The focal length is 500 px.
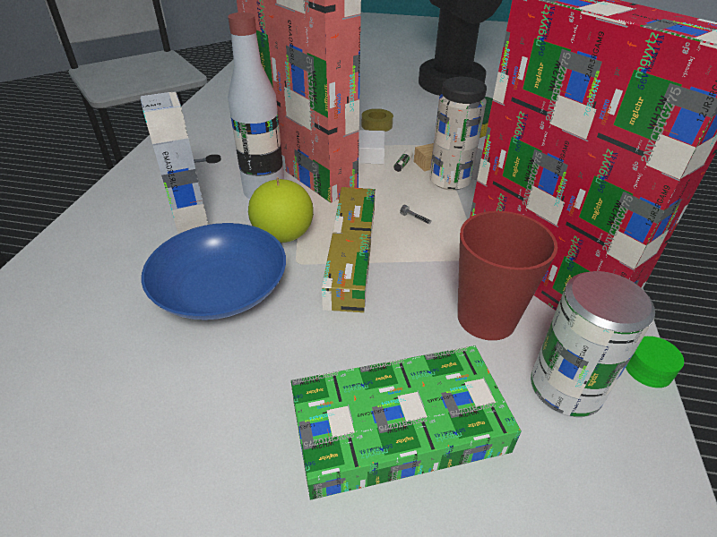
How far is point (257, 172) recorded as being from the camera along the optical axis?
665 mm

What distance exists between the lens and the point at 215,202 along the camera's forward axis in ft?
2.268

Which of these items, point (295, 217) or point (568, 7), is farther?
point (295, 217)

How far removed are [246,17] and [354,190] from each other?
236mm

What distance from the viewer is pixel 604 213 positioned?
0.448m

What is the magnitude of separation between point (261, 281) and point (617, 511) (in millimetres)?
397

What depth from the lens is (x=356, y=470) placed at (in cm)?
37.1

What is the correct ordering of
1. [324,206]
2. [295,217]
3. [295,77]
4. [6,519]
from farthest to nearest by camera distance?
[324,206], [295,77], [295,217], [6,519]

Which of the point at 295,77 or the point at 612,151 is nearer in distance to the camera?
the point at 612,151

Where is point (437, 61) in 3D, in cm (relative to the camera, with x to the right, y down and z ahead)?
(15.5, -40.6, 97.4)

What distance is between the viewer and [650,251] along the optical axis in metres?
0.447

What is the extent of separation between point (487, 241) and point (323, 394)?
229 mm

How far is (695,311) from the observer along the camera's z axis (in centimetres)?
166.8

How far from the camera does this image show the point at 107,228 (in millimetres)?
644

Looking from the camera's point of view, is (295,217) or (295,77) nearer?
(295,217)

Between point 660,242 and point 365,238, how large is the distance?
0.969ft

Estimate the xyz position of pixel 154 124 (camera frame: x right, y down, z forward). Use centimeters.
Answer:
(-21.5, -15.2, 52.5)

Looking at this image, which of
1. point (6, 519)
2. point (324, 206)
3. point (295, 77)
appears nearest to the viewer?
point (6, 519)

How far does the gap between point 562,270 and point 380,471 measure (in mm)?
279

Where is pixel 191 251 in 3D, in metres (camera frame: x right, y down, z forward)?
(-0.197, -0.021, 0.585)

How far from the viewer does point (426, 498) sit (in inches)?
15.30

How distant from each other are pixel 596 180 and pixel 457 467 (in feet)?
0.908

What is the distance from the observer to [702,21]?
0.375 m
